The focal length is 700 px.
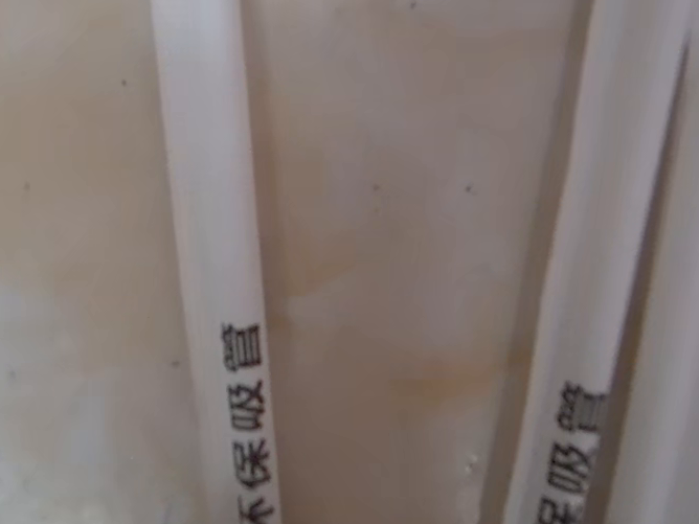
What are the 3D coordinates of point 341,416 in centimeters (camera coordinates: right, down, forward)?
(-0.2, 2.1, 10.7)

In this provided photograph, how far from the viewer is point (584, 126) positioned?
0.339ft

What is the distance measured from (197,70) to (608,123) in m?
0.06

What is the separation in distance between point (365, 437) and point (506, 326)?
1.01 inches

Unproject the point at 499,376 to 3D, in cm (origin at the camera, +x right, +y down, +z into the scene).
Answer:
(2.1, 1.5, 10.8)

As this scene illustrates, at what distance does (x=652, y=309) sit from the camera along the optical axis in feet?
0.35

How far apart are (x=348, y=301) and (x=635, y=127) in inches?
1.79

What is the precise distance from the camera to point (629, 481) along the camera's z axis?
0.361ft

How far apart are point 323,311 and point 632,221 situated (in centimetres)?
4.5

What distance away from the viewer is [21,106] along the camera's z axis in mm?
94

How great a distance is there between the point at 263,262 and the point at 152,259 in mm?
16

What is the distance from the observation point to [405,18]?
0.325 ft

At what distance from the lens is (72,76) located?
9.5 centimetres

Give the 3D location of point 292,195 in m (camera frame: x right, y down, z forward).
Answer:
(-0.009, -0.009, 0.101)

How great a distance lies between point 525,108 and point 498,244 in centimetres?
1.8

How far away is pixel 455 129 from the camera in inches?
4.01

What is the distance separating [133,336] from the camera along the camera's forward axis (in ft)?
0.33

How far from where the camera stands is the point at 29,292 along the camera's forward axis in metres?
0.10
